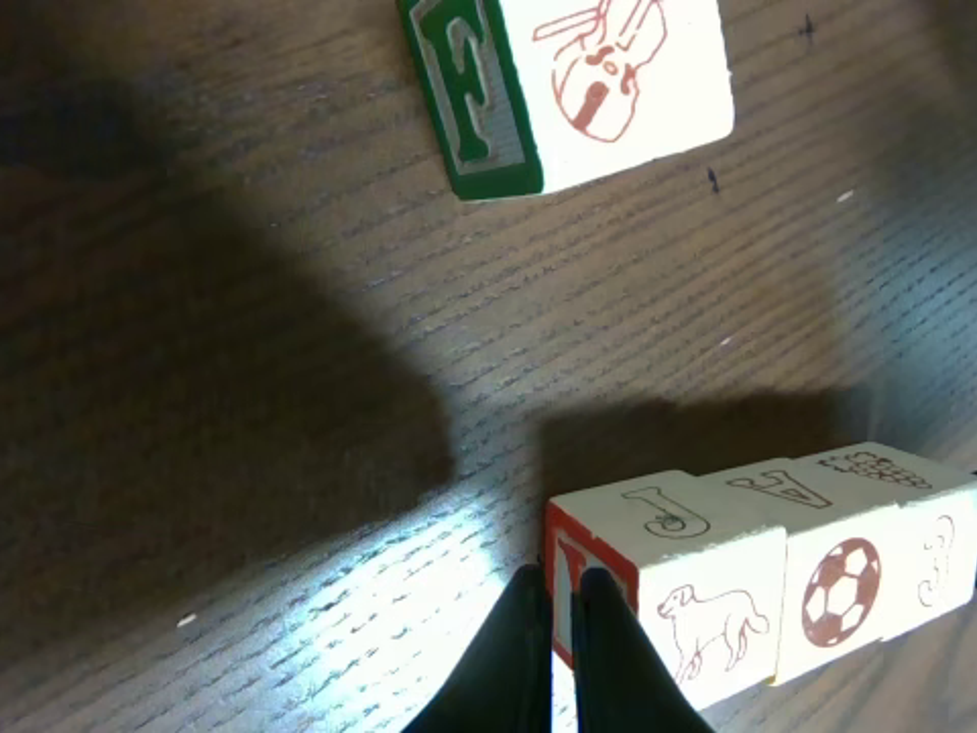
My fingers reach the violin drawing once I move 0.5 centimetres right, 6.8 centimetres up and 1.3 centimetres forward.
